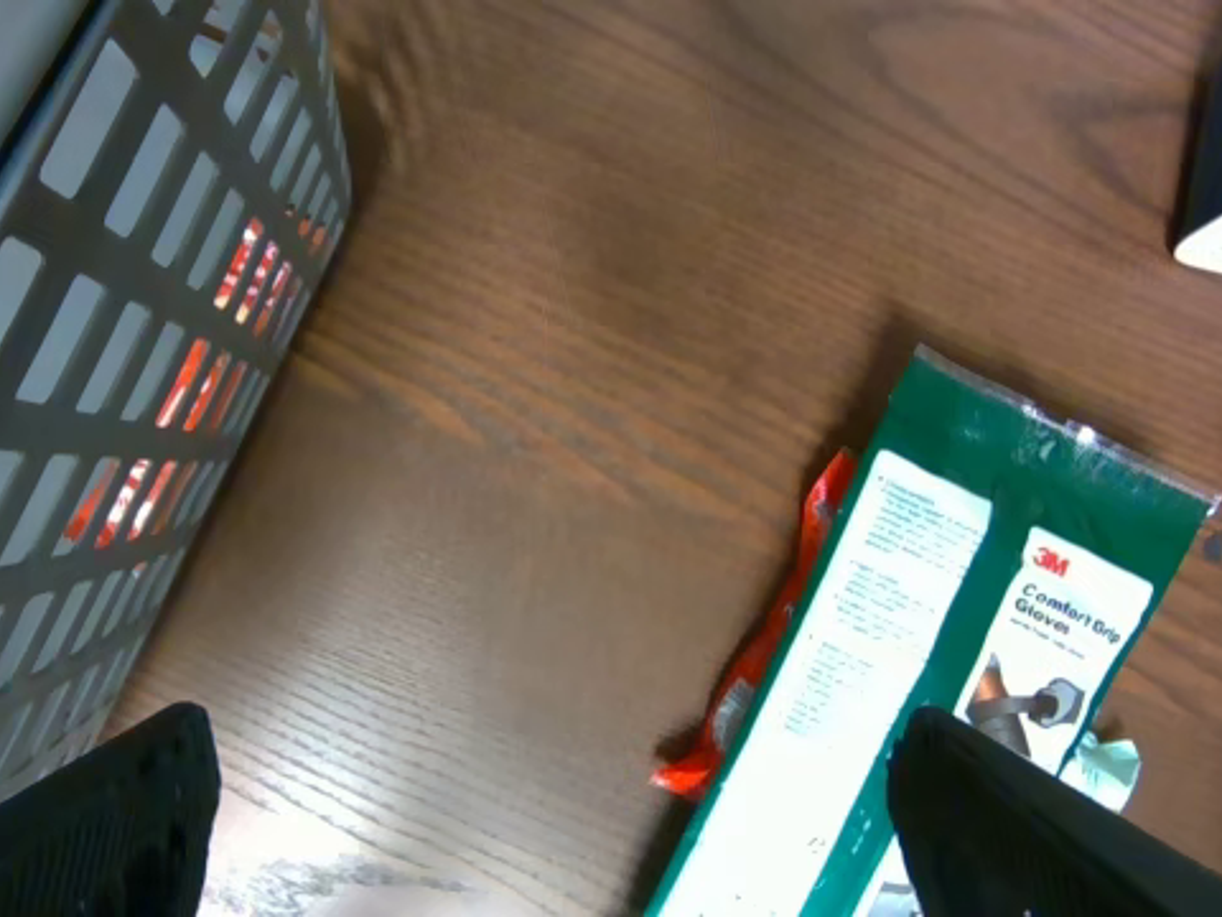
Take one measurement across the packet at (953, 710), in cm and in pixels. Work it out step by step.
Actual size ~ 12.4 cm
Edge pixels: (792, 632), (1062, 763)
Apparent size = sqrt((1062 - 792)**2 + (763 - 632)**2) = 300 px
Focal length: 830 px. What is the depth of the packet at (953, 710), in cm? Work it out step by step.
Depth = focal length * actual size / apparent size = 830 * 12.4 / 300 = 34.3 cm
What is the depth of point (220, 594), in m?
0.361
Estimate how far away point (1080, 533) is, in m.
0.332
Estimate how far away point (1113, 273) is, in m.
0.389
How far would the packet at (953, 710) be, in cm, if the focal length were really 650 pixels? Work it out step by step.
Depth = focal length * actual size / apparent size = 650 * 12.4 / 300 = 26.9 cm
